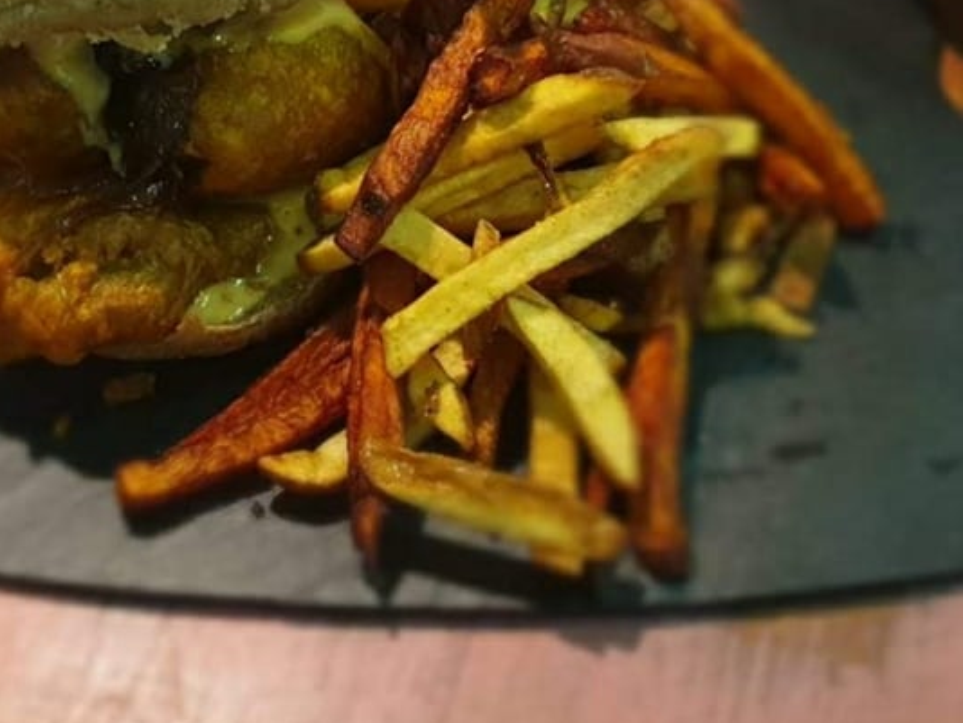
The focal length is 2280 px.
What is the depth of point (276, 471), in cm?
47.9
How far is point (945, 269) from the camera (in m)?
0.566
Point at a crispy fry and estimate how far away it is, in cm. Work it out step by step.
Pixel: (668, 395)
Edge pixels: (653, 572), (682, 208)
Span in the image = √((682 − 653)² + (572 − 208)²) = 365 px
Real span ≈ 8.0 cm
Depth = focal length × real span / span in the image = 2280 × 8.0 / 365 = 50.0 cm
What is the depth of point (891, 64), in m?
0.621
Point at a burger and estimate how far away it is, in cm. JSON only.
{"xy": [128, 60], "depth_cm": 46.2}
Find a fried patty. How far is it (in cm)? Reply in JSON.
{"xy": [219, 123], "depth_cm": 46.8}
